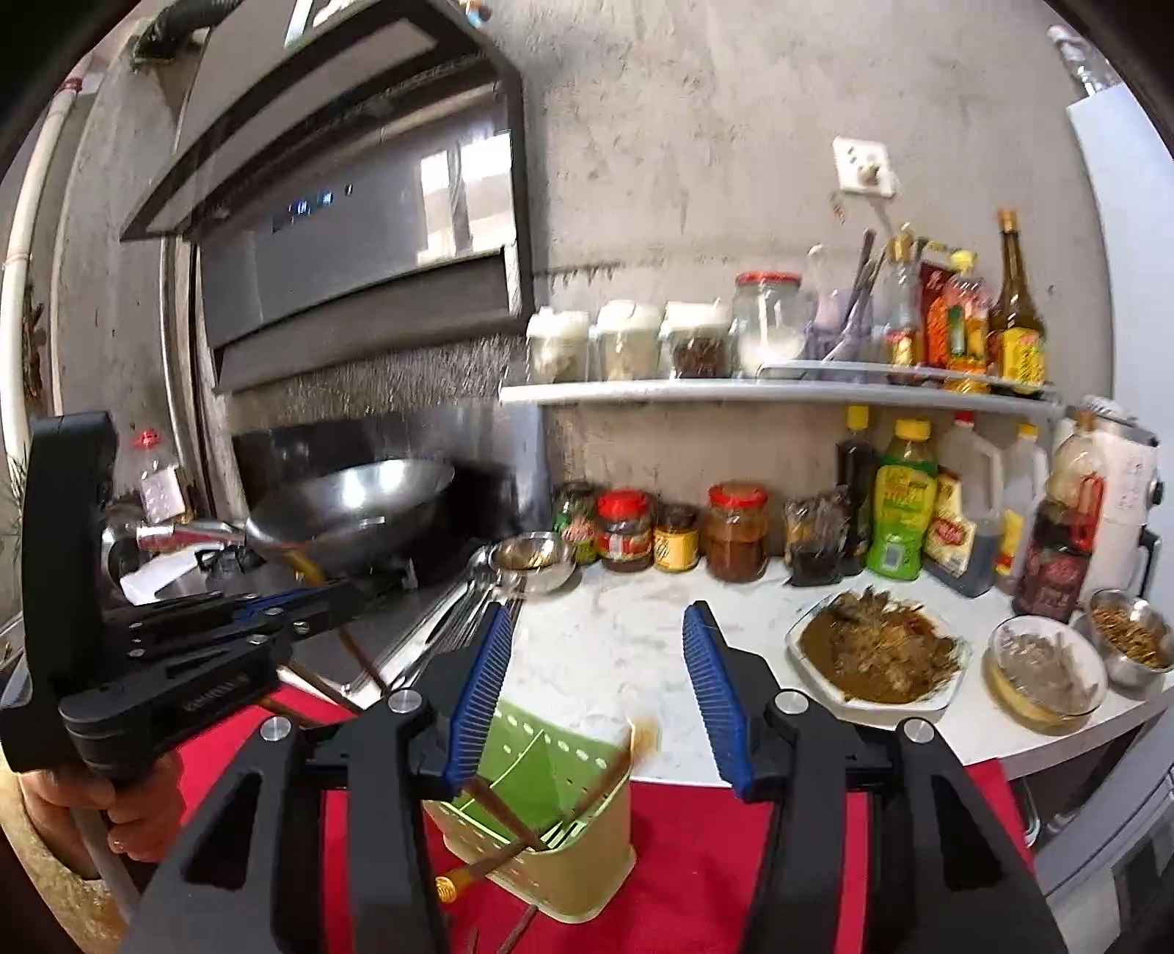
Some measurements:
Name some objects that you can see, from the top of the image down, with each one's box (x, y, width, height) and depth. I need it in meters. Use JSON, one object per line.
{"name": "glass jar with red lid", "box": [732, 272, 85, 106], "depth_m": 0.483}
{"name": "dark sauce bottle", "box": [836, 405, 41, 171], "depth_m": 0.561}
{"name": "plastic jug", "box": [925, 412, 79, 185], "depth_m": 0.483}
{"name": "green bottle", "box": [866, 419, 71, 161], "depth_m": 0.532}
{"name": "black wok", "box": [136, 459, 318, 116], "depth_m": 0.725}
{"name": "glass jar with red lid", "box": [704, 481, 64, 102], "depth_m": 0.599}
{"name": "glass jar with red lid", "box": [596, 489, 57, 83], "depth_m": 0.664}
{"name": "metal bowl", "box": [489, 532, 86, 62], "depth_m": 0.661}
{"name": "white plate", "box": [786, 594, 185, 120], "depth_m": 0.316}
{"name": "green plastic utensil holder", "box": [425, 700, 210, 223], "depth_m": 0.259}

